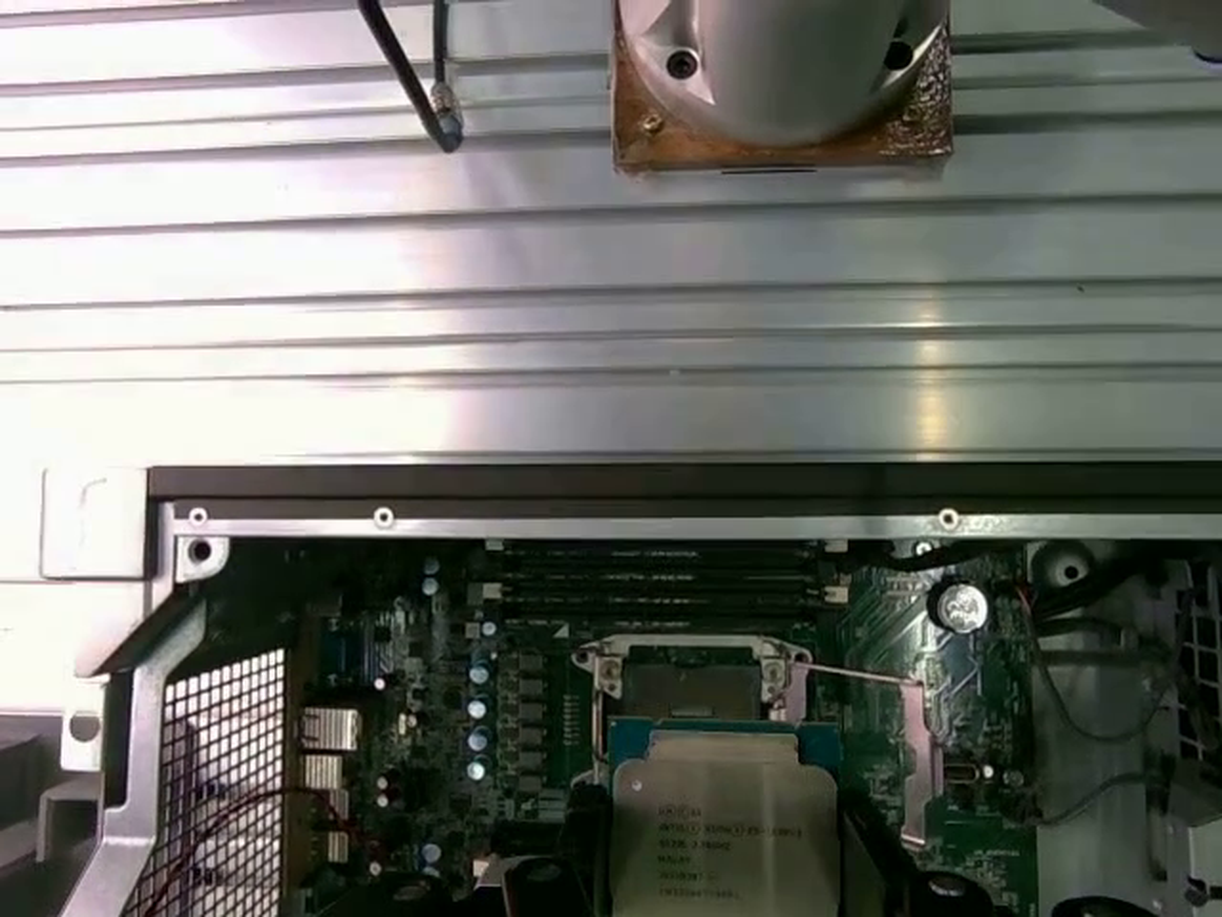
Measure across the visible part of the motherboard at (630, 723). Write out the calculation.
Physical size ~ 30.1 cm
Edges: (303, 716), (1032, 732)
Apparent size = sqrt((1032 - 303)**2 + (732 - 716)**2) = 729 px
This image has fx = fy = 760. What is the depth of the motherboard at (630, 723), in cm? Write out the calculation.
Distance from the camera = focal length * physical size / apparent size = 760 * 30.1 / 729 = 31.4 cm
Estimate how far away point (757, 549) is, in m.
0.324
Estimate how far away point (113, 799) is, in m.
0.203
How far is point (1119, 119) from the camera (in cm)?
34.4
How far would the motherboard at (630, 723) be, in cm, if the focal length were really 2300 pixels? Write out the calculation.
Distance from the camera = focal length * physical size / apparent size = 2300 * 30.1 / 729 = 95.0 cm
